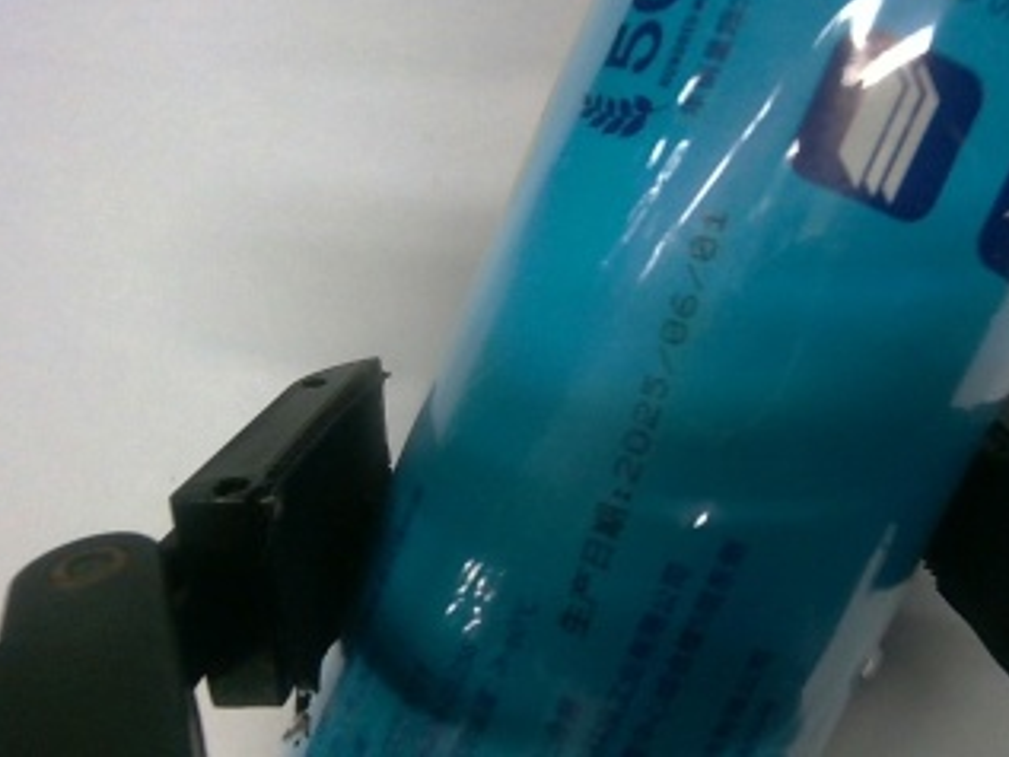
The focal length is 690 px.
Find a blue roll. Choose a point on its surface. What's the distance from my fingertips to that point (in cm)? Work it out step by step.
Where the fingertips would meet: at (622, 428), depth ~ 11.2 cm
Blue roll: at (720, 389), depth ~ 5.7 cm
Ahead = object depth - fingertip depth = 5.7 - 11.2 = -5.5 cm
Right of the fingertips ~ 0.4 cm
Down from the fingertips ~ -0.7 cm
Straight-line distance = sqrt(ahead**2 + right**2 + down**2) = sqrt((-5.5)**2 + 0.4**2 + (-0.7)**2) = 5.6 cm
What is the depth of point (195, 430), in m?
0.141
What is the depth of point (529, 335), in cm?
6.1
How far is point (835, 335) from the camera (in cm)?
5.6
